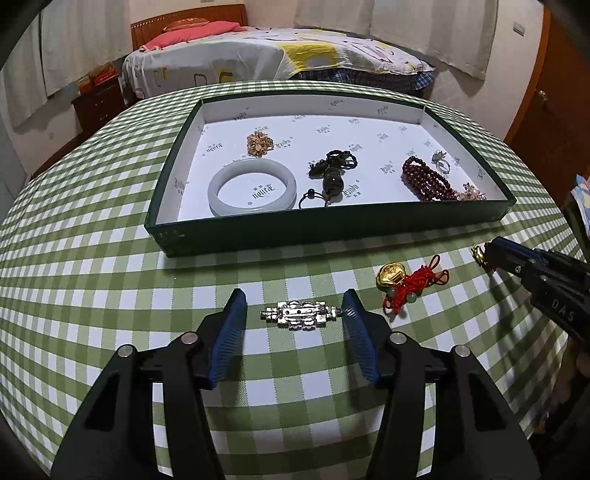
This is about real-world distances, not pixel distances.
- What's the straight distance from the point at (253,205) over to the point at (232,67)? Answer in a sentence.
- The distance from the point at (253,205) to the point at (232,67) is 24.2 inches.
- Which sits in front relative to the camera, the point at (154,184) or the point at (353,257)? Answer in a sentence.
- Out of the point at (154,184) and the point at (353,257), closest to the camera is the point at (353,257).
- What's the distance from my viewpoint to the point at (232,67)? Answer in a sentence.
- The distance from the camera to the point at (232,67) is 20.3 inches.
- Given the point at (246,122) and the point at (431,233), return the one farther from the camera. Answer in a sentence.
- From the camera's viewpoint, the farther of the point at (246,122) and the point at (431,233) is the point at (246,122).
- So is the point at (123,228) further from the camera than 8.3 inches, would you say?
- Nope
